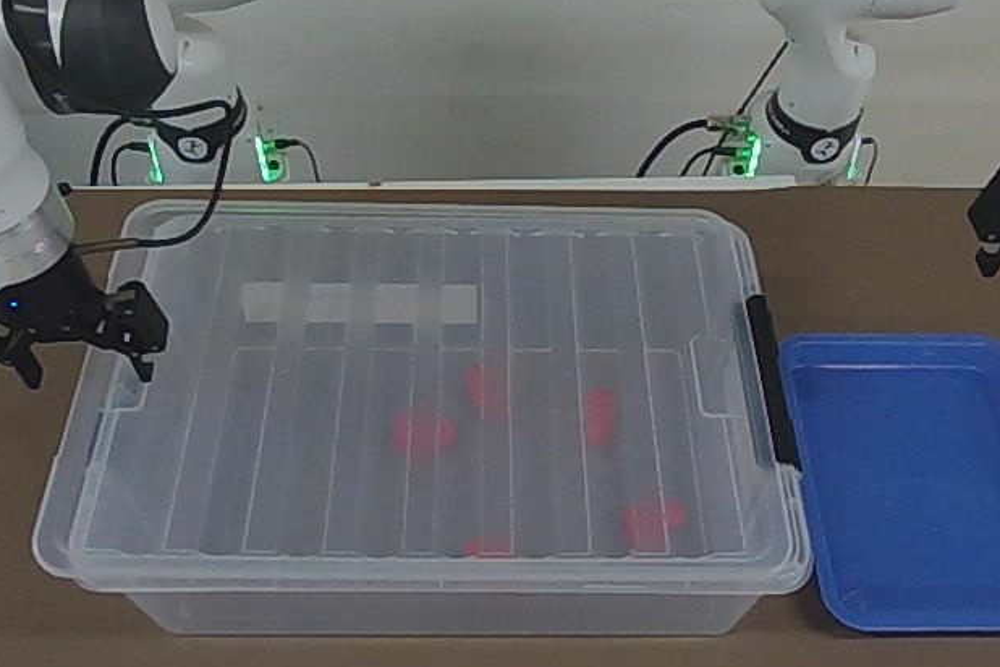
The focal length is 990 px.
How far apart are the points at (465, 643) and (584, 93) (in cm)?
130.0
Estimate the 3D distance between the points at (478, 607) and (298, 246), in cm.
37.8
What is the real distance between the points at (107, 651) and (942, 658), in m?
0.755
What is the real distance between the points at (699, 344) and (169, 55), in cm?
49.5
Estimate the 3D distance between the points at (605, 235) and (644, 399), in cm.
19.1
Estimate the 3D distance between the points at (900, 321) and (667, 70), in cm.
91.7
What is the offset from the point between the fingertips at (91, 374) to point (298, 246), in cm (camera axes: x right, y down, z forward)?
15.1, -12.2, 10.7
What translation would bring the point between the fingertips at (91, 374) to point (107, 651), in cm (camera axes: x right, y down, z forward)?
-1.1, 24.9, 6.1
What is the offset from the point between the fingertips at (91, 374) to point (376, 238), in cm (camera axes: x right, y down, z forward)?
22.3, -13.1, 12.1
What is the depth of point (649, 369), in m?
0.872
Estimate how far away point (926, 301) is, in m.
1.145
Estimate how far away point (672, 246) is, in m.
0.960
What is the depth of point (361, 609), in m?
0.920
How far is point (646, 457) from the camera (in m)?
0.823
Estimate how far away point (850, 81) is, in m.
1.227
